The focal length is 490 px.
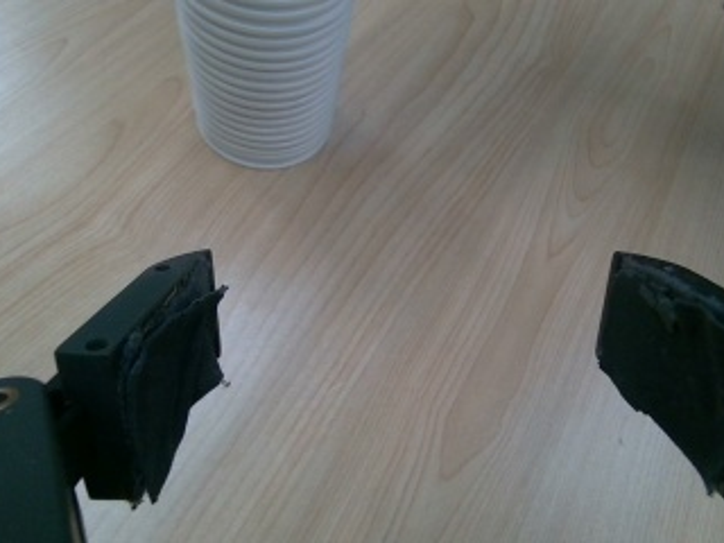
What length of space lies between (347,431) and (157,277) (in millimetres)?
139

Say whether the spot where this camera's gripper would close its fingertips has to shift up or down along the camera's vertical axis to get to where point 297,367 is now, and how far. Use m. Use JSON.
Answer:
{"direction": "down", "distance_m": 0.033}

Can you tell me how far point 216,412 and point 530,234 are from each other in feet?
0.589

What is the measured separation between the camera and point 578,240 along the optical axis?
266mm

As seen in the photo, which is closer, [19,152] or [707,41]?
[19,152]

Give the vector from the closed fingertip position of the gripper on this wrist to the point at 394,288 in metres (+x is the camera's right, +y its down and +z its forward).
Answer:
(0.007, 0.000, 0.121)

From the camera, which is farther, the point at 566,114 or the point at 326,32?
the point at 566,114

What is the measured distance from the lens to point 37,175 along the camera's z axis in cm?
22.8

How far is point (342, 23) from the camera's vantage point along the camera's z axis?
201 millimetres

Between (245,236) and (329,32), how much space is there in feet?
0.317

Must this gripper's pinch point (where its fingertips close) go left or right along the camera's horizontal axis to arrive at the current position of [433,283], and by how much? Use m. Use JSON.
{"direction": "right", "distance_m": 0.025}

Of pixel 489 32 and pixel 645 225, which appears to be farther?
pixel 489 32

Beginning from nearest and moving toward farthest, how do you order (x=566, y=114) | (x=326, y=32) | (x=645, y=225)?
(x=326, y=32) < (x=645, y=225) < (x=566, y=114)

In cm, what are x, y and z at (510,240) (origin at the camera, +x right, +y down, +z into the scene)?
(7.8, -1.6, 25.8)

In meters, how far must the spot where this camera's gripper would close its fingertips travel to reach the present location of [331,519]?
0.115

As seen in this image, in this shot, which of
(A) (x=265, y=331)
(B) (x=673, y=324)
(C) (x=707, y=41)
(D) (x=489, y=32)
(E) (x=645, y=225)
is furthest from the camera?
(C) (x=707, y=41)

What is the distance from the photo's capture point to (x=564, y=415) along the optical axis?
0.221 m

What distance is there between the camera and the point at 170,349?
2.97 inches

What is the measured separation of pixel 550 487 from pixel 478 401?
4.5 centimetres

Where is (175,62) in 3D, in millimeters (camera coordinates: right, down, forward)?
(-104, -117, 273)

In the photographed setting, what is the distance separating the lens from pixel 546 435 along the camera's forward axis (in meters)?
0.215

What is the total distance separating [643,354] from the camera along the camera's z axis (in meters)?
0.082

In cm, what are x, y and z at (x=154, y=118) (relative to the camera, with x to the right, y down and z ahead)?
(-10.7, -7.9, 25.4)

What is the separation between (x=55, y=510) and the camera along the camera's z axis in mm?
47

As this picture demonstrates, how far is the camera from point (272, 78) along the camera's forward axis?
200mm

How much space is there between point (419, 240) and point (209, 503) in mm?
149

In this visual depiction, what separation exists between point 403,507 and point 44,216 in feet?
0.659
